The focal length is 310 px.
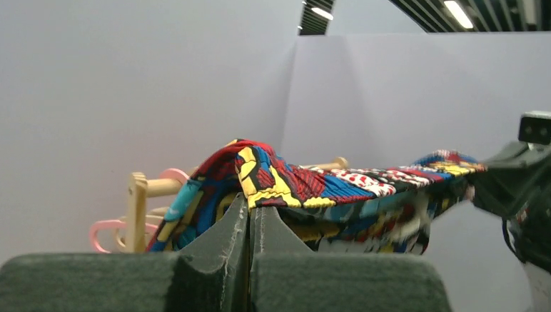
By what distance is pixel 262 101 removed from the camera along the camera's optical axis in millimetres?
1051

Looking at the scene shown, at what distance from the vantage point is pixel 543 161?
0.381 meters

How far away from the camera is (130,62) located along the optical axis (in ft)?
2.350

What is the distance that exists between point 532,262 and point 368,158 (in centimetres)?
53.1

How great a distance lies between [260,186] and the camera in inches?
5.41

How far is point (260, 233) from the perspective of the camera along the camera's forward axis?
91mm

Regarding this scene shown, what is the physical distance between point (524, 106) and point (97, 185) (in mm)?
1022

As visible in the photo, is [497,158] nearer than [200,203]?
No

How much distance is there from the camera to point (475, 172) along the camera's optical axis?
35.8 centimetres

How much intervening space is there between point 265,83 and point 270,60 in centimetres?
7.6

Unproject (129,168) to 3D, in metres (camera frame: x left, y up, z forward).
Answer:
(0.371, -0.033, 0.773)

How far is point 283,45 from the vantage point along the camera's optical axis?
1061 mm

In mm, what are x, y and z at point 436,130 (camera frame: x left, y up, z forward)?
(-437, 70, 843)

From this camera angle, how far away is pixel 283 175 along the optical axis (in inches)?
6.00

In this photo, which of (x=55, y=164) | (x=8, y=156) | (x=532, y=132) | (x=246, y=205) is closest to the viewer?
(x=246, y=205)

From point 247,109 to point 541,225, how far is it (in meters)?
0.785

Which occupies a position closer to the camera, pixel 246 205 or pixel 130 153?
pixel 246 205
